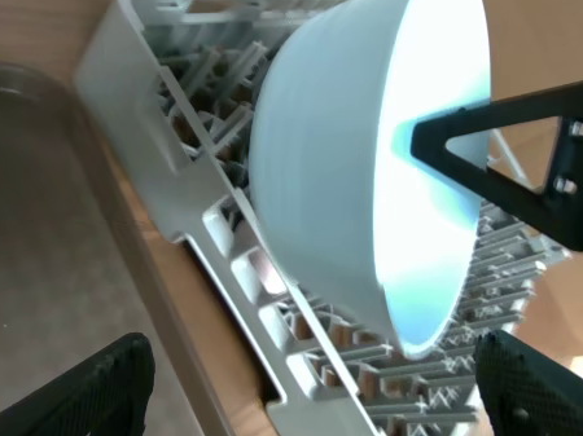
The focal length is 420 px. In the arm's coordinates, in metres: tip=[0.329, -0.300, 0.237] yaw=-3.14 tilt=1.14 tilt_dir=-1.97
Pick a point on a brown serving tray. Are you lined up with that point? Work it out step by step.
Brown serving tray: pixel (30, 281)
Spot straight below the gripper: (58, 411)
Gap right in the picture ~ -0.038 m
Gap up in the picture ~ 0.073 m
Picture right, in the arm's axes = (cos(yaw), sin(yaw)) = (cos(-3.14), sin(-3.14)) = (-1.000, -0.002)
Picture up, in the arm's axes = (-sin(yaw), cos(yaw)) = (0.002, -1.000)
Move = gap right * picture right + gap up * picture up = -0.038 * (-1.000, -0.002) + 0.073 * (0.002, -1.000) = (0.038, -0.073) m
New position = tip + move = (0.329, -0.300) + (0.038, -0.073) = (0.367, -0.373) m
Distance to move = sqrt(0.038**2 + (-0.073)**2) = 0.082 m
Lined up (within 0.02 m)? 0.082 >= 0.02, so no
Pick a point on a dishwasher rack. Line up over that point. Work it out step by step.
Dishwasher rack: pixel (191, 35)
Spot straight below the gripper: (58, 411)
Gap right in the picture ~ 0.008 m
Gap up in the picture ~ 0.303 m
Picture right, in the arm's axes = (cos(yaw), sin(yaw)) = (cos(-3.14), sin(-3.14)) = (-1.000, -0.002)
Picture up, in the arm's axes = (-sin(yaw), cos(yaw)) = (0.002, -1.000)
Move = gap right * picture right + gap up * picture up = 0.008 * (-1.000, -0.002) + 0.303 * (0.002, -1.000) = (-0.007, -0.303) m
New position = tip + move = (0.329, -0.300) + (-0.007, -0.303) = (0.322, -0.603) m
Distance to move = sqrt((-0.007)**2 + (-0.303)**2) = 0.303 m
Lined up already (within 0.02 m)? 0.303 >= 0.02, so no
